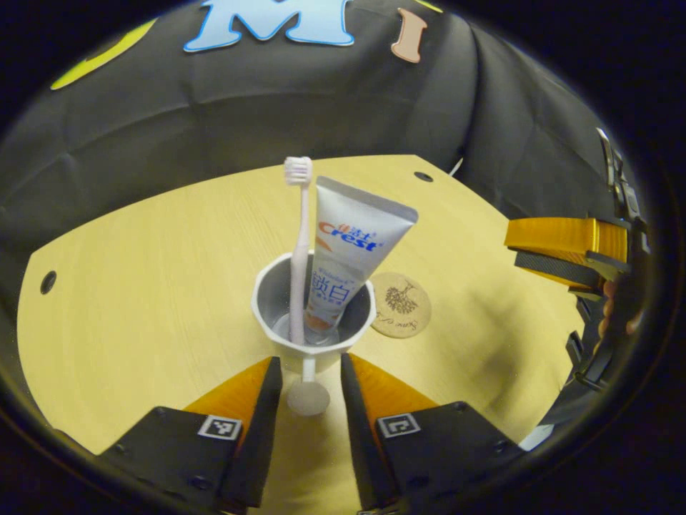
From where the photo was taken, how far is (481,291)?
321 mm

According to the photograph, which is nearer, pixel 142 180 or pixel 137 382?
pixel 137 382

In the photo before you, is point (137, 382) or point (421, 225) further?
point (421, 225)

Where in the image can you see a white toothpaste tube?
(349, 251)

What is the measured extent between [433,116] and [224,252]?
33.43 inches

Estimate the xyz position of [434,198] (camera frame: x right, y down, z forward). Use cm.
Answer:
(22.6, -15.8, 50.1)

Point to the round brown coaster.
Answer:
(401, 315)

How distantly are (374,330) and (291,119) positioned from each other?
525 mm

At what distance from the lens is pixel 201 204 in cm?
34.5

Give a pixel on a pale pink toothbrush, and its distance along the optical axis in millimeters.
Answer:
(299,277), 143 millimeters

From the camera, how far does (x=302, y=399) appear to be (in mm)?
116

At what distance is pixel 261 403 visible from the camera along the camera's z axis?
0.259ft

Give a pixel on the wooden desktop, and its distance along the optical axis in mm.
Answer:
(153, 286), 215 mm

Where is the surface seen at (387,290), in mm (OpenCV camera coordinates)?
(58, 48, 285)

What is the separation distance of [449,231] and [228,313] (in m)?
0.411

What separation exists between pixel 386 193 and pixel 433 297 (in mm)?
279

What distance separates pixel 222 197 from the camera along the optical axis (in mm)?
370

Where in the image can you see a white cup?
(283,303)

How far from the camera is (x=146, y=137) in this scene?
0.269m

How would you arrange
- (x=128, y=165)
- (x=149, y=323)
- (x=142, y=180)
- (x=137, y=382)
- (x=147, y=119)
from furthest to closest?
(x=142, y=180) > (x=128, y=165) > (x=147, y=119) > (x=149, y=323) > (x=137, y=382)

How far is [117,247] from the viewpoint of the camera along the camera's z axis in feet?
0.773

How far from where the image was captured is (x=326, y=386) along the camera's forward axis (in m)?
0.191
